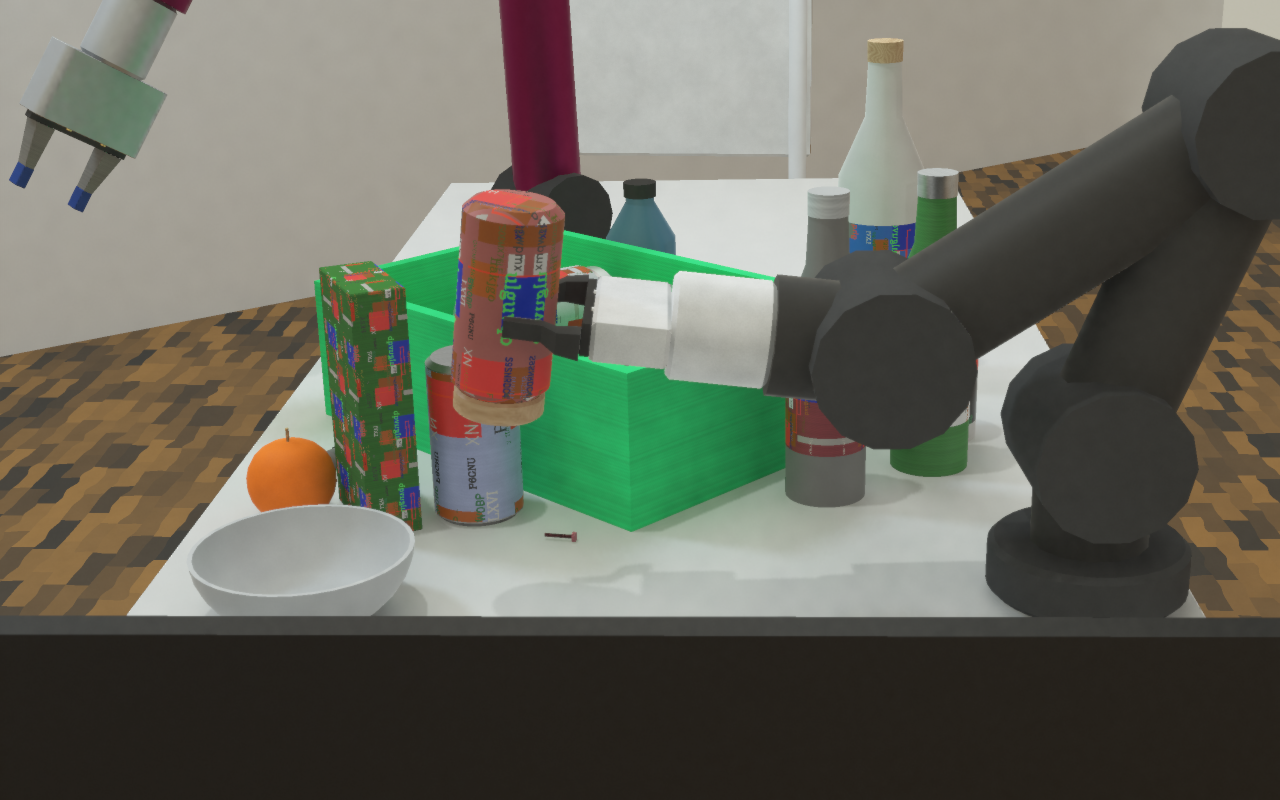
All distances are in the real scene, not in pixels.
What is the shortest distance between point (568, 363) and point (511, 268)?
0.221 metres

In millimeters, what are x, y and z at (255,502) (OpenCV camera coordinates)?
(-280, 75, 1239)

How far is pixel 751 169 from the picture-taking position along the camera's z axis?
4.819m

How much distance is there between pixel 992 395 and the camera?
58.48 inches

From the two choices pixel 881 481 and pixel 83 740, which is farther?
pixel 881 481

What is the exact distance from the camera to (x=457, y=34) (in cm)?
416.5

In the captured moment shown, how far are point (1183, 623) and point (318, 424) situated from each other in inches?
33.52

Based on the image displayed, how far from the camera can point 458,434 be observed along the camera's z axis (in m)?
1.213

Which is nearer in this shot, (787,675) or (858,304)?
(787,675)

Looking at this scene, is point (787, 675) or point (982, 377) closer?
point (787, 675)

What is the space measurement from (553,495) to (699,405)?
0.433ft

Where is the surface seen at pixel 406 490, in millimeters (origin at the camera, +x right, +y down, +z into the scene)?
(-168, 65, 1222)

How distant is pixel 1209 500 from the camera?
2793 mm

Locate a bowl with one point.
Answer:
(303, 562)

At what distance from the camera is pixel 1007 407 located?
1123 millimetres

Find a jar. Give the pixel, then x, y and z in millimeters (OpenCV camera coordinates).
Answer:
[498, 288], at (-85, -67, 1018)

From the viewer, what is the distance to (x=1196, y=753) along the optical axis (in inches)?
31.53

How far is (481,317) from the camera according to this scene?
1027mm

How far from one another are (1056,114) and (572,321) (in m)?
4.364
